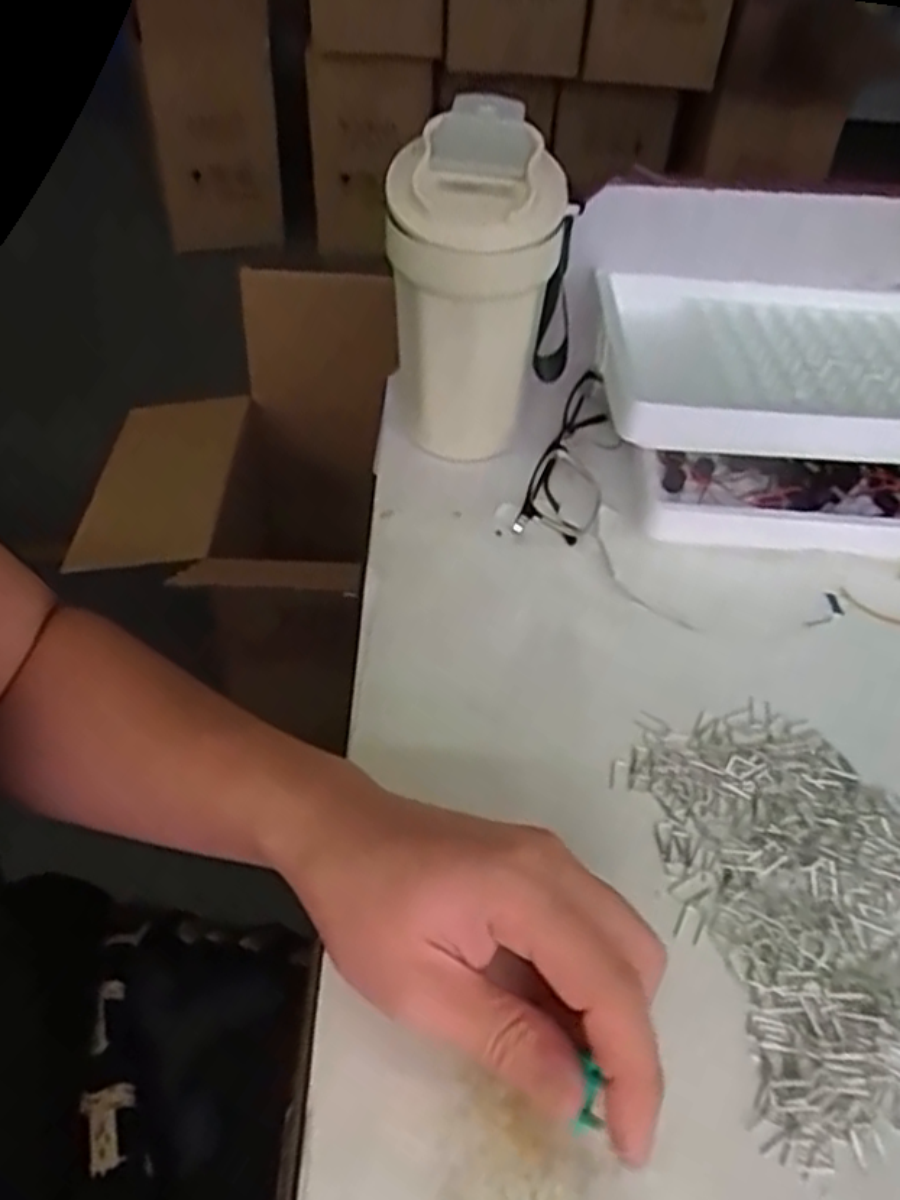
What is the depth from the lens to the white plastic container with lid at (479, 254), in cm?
48.7
